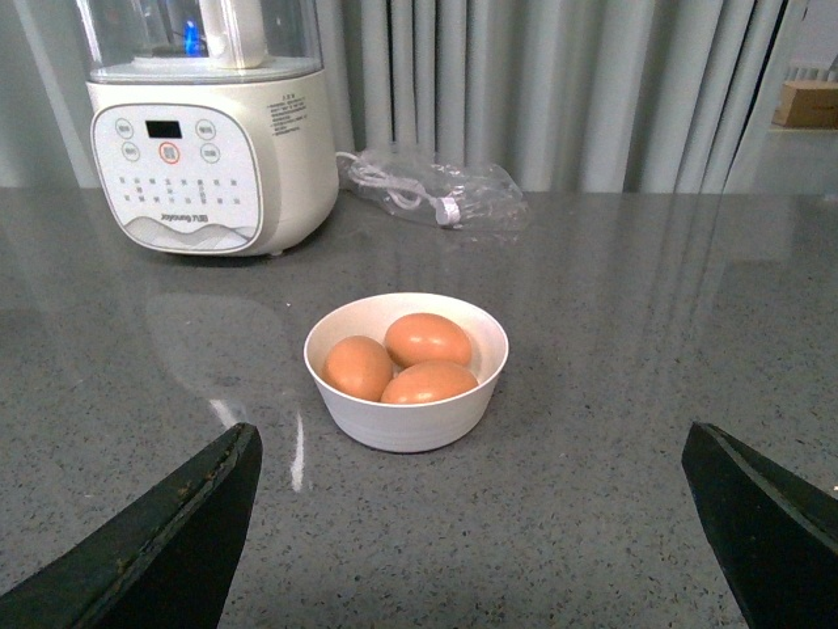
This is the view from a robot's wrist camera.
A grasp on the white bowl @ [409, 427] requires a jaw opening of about 4.3 inches.
